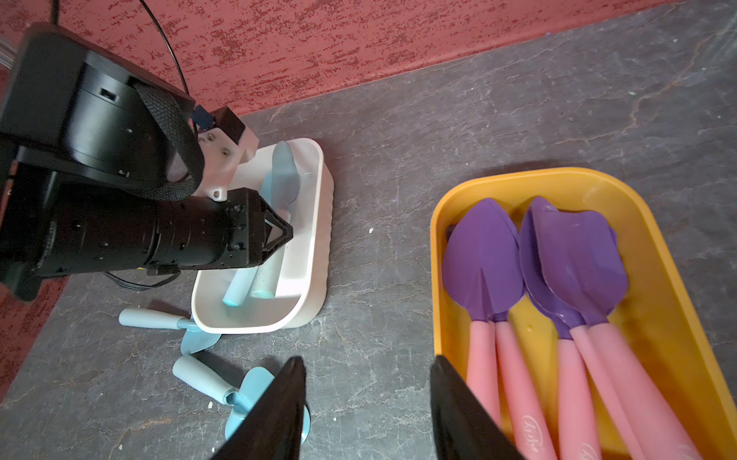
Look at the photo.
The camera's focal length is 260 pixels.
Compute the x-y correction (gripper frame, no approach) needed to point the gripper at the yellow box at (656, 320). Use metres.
The sideways and vertical offset from the gripper's axis to the yellow box at (656, 320) is 0.215 metres to the right and 0.056 metres down.
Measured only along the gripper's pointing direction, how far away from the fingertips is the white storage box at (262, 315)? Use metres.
Roughly 0.197 metres ahead of the tips.
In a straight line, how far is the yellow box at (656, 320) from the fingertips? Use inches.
Estimated at 9.3 inches.
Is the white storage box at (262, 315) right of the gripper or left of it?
That's left.
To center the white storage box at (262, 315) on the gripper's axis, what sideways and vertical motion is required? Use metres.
Shift 0.138 metres to the left and 0.169 metres down.
